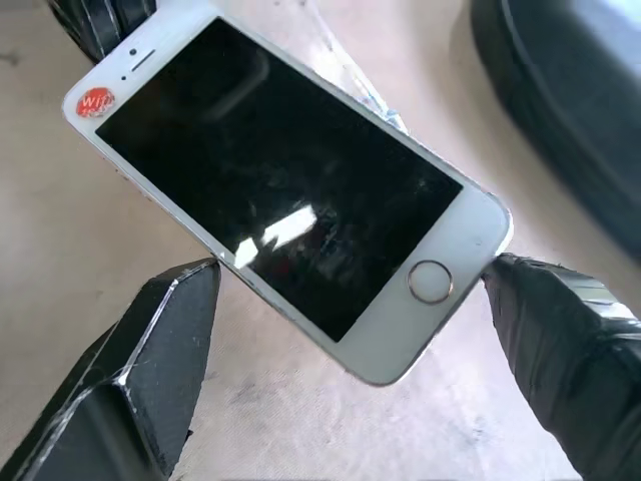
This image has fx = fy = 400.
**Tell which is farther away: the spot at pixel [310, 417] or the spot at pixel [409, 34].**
That would be the spot at pixel [409, 34].

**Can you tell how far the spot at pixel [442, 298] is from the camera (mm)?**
It's 92 mm away.

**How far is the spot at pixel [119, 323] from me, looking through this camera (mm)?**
Its depth is about 68 mm.

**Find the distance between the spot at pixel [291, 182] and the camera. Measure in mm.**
Close to 103 mm.

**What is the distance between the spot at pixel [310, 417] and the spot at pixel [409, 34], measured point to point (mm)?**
It's about 172 mm.

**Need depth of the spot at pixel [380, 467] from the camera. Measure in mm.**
Maybe 111 mm.

